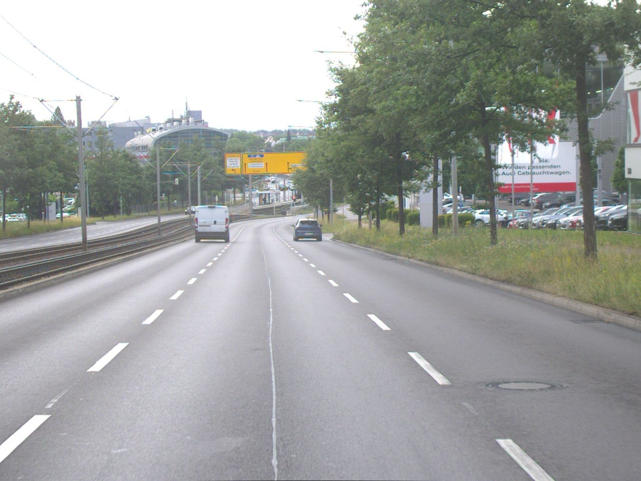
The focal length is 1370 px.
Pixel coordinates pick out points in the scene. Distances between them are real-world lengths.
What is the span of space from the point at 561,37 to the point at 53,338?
1262 cm

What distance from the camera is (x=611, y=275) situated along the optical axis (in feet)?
83.0

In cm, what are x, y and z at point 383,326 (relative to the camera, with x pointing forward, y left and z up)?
(1935, -88, -119)

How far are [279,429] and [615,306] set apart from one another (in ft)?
39.0

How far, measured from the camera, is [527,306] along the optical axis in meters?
23.1

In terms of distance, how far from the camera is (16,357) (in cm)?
1493

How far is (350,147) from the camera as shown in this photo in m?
75.3

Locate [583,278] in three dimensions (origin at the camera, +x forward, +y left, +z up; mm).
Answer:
(24440, -4677, -678)

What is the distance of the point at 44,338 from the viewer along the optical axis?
17076 millimetres

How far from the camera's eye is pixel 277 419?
33.8ft

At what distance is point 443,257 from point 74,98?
94.6 feet

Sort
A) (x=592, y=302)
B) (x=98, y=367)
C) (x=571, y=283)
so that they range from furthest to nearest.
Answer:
(x=571, y=283) > (x=592, y=302) > (x=98, y=367)

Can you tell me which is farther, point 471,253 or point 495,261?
point 471,253

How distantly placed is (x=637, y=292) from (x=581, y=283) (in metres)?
4.49

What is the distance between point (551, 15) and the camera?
2635cm

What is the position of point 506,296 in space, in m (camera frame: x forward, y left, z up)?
(25.56, -3.47, -1.04)

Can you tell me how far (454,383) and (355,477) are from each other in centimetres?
467

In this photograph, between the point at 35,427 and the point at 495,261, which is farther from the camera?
the point at 495,261

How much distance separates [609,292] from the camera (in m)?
21.8

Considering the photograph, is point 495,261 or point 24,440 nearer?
point 24,440

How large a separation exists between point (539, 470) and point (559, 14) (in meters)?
19.4

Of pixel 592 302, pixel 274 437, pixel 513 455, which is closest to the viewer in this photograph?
pixel 513 455

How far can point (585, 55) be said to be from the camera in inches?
1045
